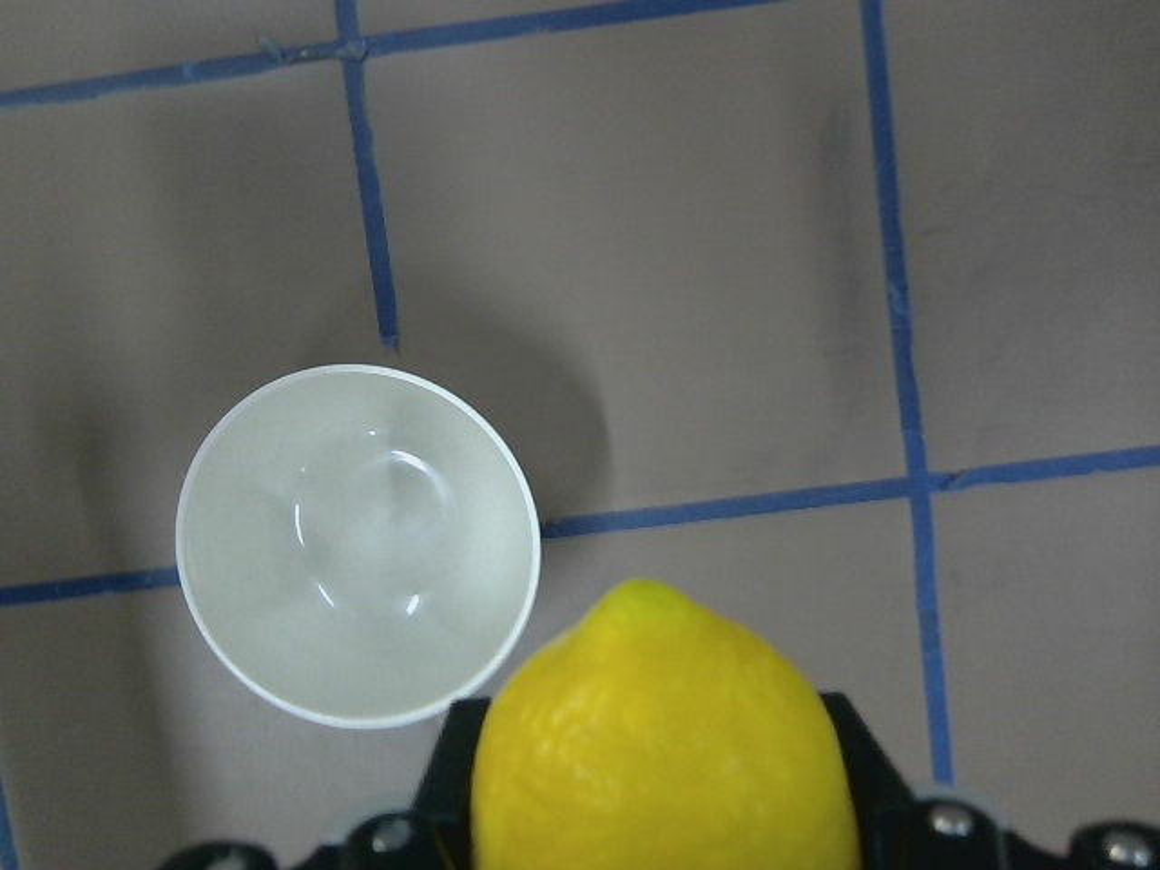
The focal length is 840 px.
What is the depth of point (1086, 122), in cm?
39.1
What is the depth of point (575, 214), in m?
0.401
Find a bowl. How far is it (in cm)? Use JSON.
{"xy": [359, 526], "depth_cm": 41.4}
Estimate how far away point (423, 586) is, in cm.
41.6
